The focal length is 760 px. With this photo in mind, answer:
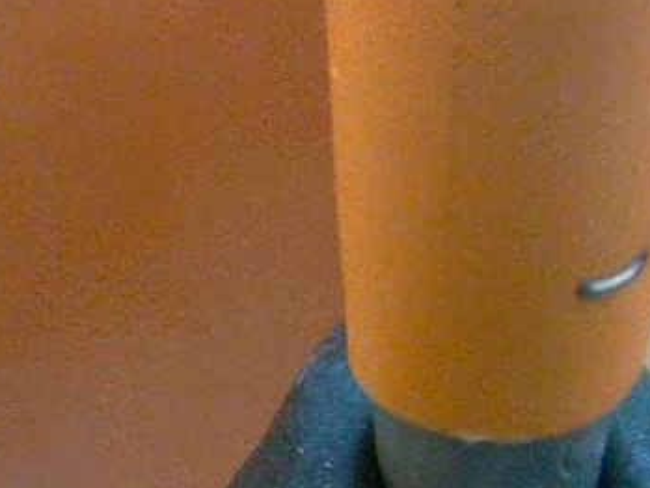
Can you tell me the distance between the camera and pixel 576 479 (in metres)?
0.060

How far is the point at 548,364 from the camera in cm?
5.3

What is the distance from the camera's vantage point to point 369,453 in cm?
6.6

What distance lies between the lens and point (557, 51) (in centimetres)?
5.2

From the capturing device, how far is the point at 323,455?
6.5 cm

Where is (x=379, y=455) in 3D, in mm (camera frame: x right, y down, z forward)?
(5, 19, 66)

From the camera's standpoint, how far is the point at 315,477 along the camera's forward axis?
6.3 cm

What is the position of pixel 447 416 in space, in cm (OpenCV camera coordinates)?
(0.9, 1.3, 5.6)

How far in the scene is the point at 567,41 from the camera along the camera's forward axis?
52mm

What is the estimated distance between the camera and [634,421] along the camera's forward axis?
0.064m

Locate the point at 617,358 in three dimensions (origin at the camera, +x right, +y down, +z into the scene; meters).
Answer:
(0.022, 0.009, 0.055)

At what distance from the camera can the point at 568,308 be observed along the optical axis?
5.3 cm
